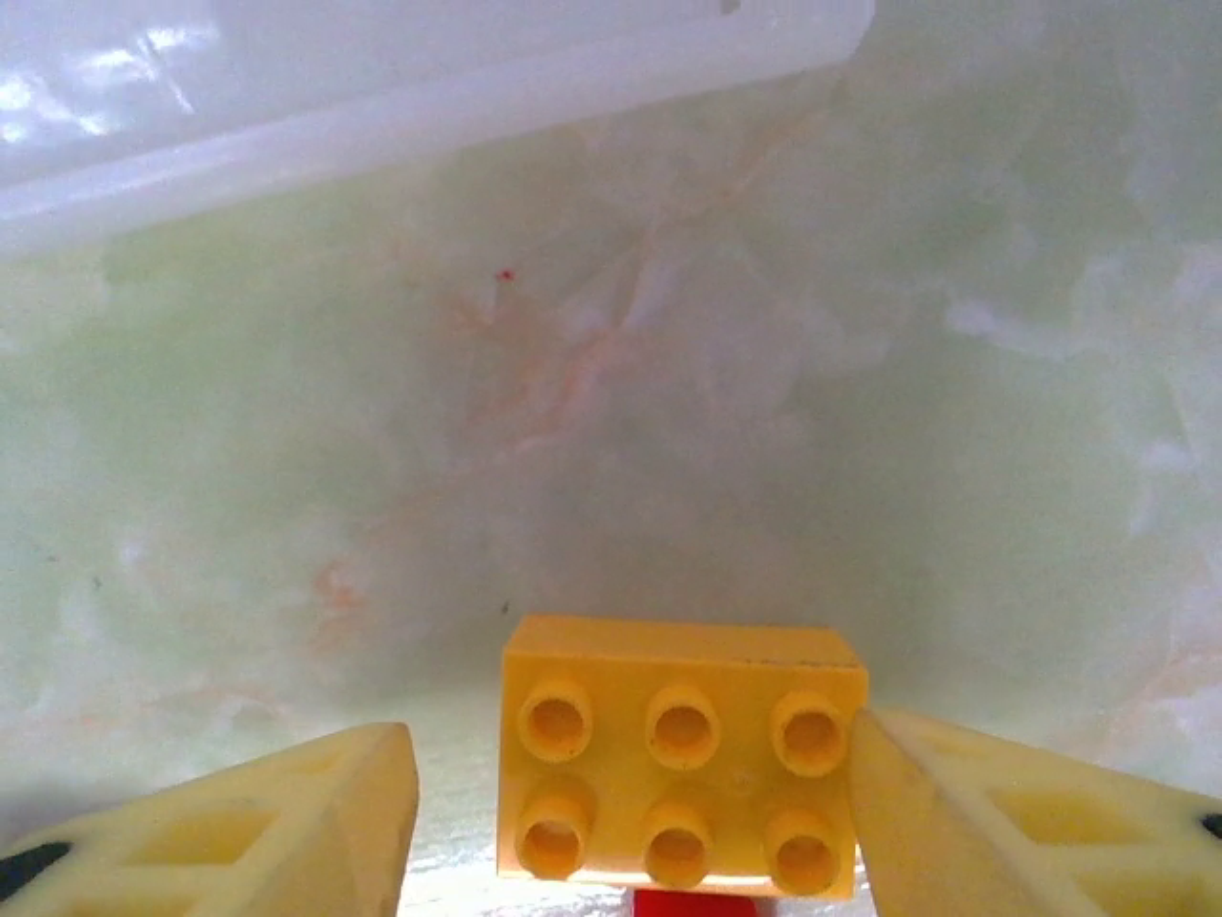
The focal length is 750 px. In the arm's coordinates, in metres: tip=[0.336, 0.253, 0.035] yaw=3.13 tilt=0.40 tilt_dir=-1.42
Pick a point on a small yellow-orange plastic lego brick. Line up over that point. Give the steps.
Small yellow-orange plastic lego brick: at (673, 753)
Going straight down, the gripper lands at: (633, 732)
Gap right in the picture ≈ 0.005 m
Gap up in the picture ≈ -0.002 m
Picture right, in the arm's axes = (cos(yaw), sin(yaw)) = (cos(3.13), sin(3.13)) = (-1.000, 0.012)
Picture up, in the arm's axes = (-sin(yaw), cos(yaw)) = (-0.012, -1.000)
Move = gap right · picture right + gap up · picture up = 0.005 · (-1.000, 0.012) + (-0.002) · (-0.012, -1.000) = (-0.005, 0.002) m
Goal = tip + move = (0.336, 0.253) + (-0.005, 0.002) = (0.331, 0.255) m
Length of the move = √((-0.005)² + 0.002²) = 0.005 m
Lined up already (within 0.02 m)? 0.005 < 0.02, so yes
